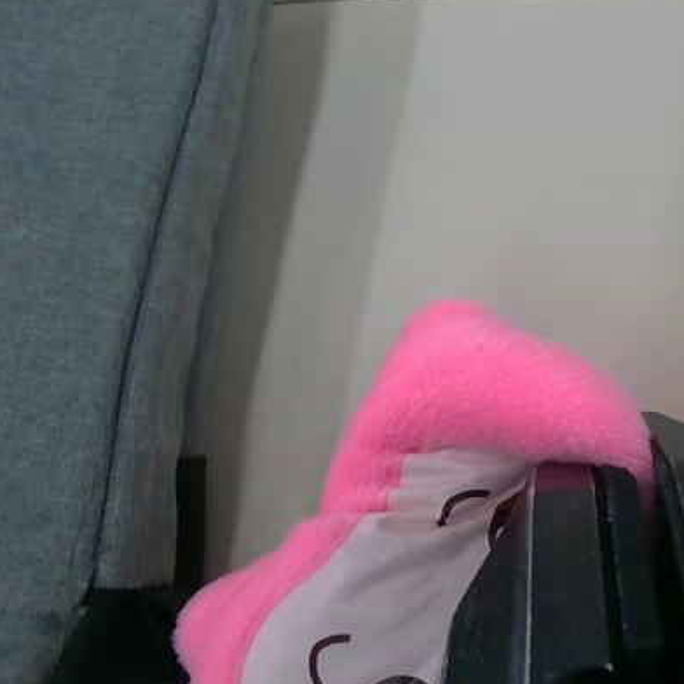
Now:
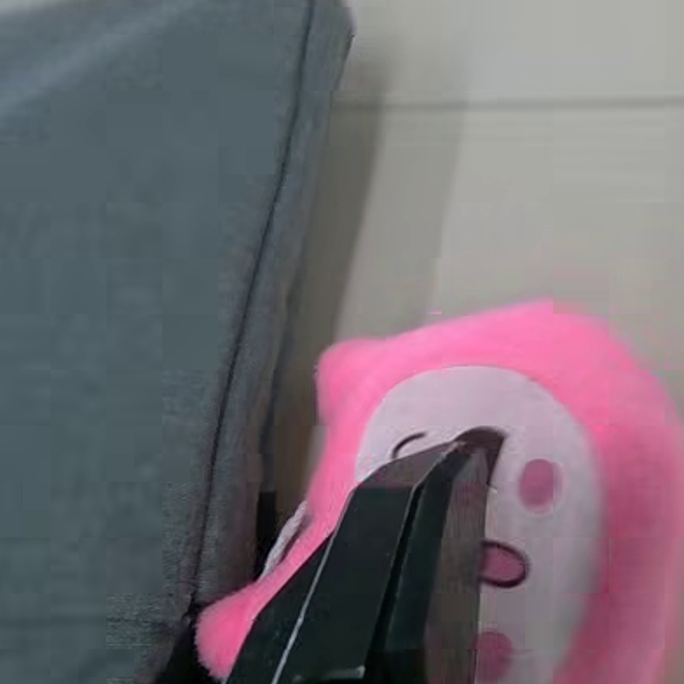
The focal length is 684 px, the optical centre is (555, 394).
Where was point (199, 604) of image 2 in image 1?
[98, 591]
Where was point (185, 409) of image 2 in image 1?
[80, 366]
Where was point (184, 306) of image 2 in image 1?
[78, 246]
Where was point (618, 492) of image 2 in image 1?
hidden
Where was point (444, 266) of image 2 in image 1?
[393, 193]
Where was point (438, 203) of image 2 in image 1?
[387, 121]
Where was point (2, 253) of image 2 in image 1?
out of view
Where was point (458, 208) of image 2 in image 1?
[409, 126]
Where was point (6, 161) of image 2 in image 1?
out of view
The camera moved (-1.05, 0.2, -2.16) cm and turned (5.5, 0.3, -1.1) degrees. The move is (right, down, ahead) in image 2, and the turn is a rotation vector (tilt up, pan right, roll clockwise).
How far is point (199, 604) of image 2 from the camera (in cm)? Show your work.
Same point in image 1: (98, 591)
Lens distortion: too large to triangulate
Depth ≈ 13.8 cm
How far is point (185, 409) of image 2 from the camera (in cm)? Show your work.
Same point in image 1: (80, 366)
Lens distortion: too large to triangulate
Depth ≈ 15.5 cm
